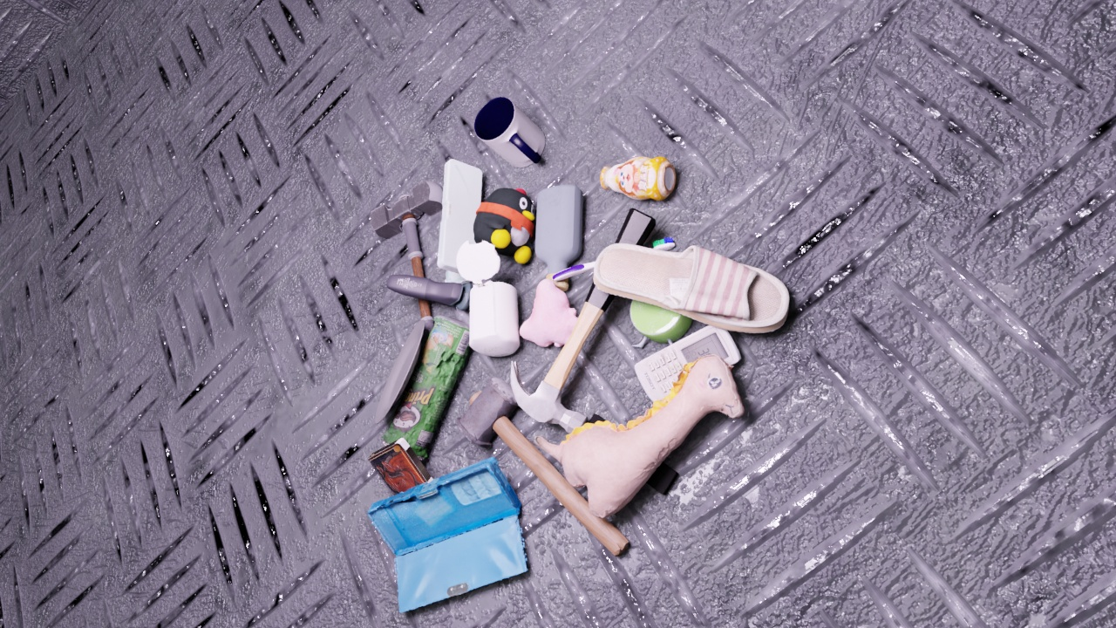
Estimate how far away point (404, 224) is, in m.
1.34
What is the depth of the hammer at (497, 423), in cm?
112.9
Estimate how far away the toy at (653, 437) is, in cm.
104.5
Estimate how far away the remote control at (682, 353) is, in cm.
106.6
